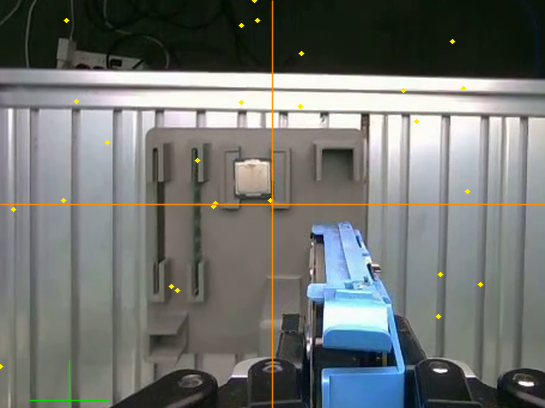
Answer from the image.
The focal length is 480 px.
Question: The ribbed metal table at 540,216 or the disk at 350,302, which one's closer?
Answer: the disk

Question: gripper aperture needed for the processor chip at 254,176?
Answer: about 3.4cm

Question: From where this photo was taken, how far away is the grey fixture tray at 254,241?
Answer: about 45.2cm

